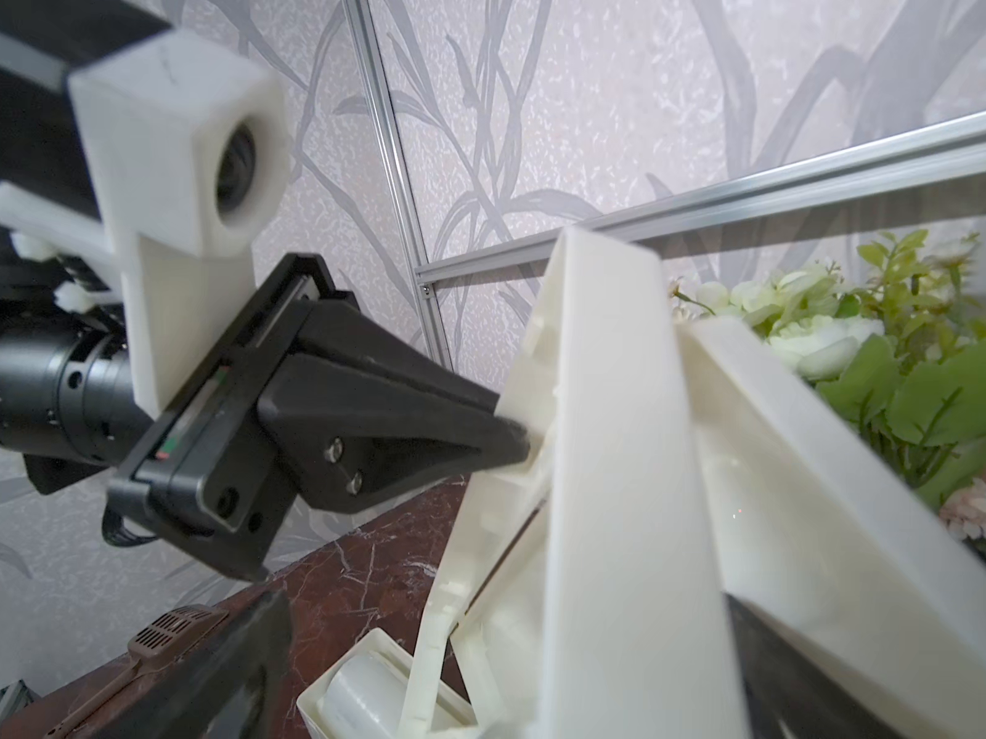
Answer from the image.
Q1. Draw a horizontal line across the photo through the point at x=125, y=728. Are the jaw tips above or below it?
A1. above

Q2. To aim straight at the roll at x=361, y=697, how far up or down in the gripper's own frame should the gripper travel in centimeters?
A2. down by 31.3 centimetres

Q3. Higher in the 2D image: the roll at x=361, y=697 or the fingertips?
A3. the fingertips

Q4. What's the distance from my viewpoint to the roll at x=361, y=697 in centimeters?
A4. 36.4 centimetres

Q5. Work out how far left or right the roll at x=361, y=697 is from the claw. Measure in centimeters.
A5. left by 11.6 centimetres

